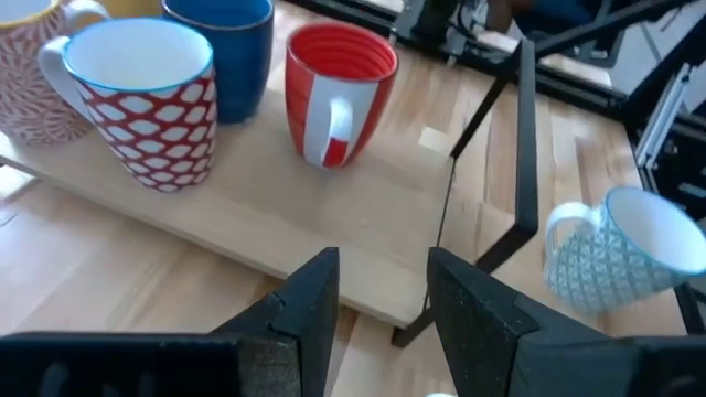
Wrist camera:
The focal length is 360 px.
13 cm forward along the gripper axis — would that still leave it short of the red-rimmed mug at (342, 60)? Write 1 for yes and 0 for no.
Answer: 1
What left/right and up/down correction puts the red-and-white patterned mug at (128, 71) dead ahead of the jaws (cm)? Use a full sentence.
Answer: Getting the TCP in line with the red-and-white patterned mug at (128, 71) takes 15.5 cm to the left and 5.7 cm up.
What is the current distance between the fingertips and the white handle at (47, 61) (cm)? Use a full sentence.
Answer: The white handle at (47, 61) lies roughly 26.6 cm from the fingertips.
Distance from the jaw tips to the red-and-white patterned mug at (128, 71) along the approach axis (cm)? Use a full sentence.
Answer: Ignoring sideways offset, the red-and-white patterned mug at (128, 71) is ahead of the fingertips along the gripper's axis by 14.3 cm.
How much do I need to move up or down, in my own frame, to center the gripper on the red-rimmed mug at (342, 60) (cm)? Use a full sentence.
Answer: In the wrist view, the vertical jog that puts the tool tip in line with the red-rimmed mug at (342, 60) is 6.5 cm up.
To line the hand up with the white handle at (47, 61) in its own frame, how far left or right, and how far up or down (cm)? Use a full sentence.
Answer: In gripper coordinates, pointing the fingers straight at the white handle at (47, 61) calls for a shift of 21.1 cm to the left and 6.3 cm up.
